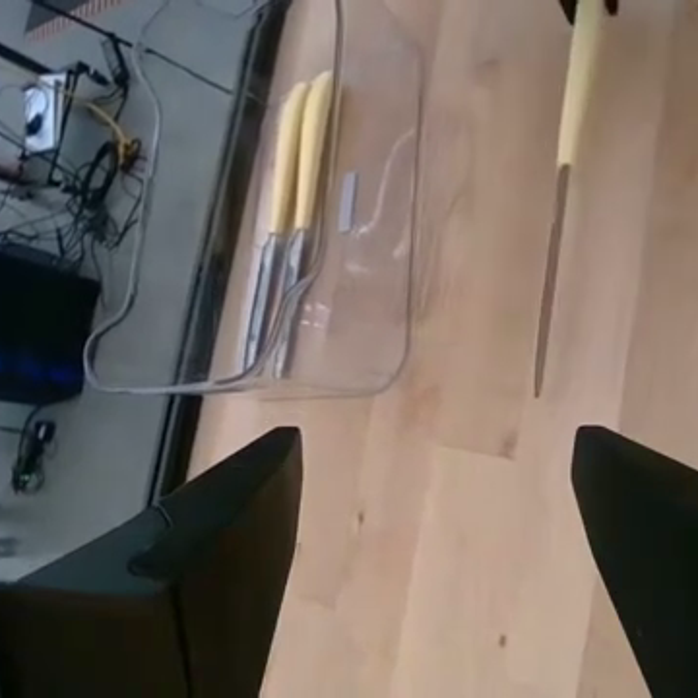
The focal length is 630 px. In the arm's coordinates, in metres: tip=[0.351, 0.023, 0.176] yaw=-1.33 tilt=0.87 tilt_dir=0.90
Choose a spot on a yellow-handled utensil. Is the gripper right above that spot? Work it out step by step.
Yellow-handled utensil: pixel (559, 204)
Where the gripper would land: (673, 509)
Error right in the image ≈ -0.035 m
Error up in the image ≈ 0.150 m
Image right, in the arm's axes = (cos(yaw), sin(yaw)) = (cos(-1.33), sin(-1.33)) = (0.238, -0.971)
Image up, in the arm's axes = (-sin(yaw), cos(yaw)) = (0.971, 0.238)
Move = error right × image right + error up × image up = -0.035 × (0.238, -0.971) + 0.150 × (0.971, 0.238) = (0.137, 0.070) m
Goal = tip + move = (0.351, 0.023) + (0.137, 0.070) = (0.488, 0.093) m
Length of the move = √(0.137² + 0.070²) = 0.154 m
Lined up (within 0.02 m)? 0.154 ≥ 0.02, so no
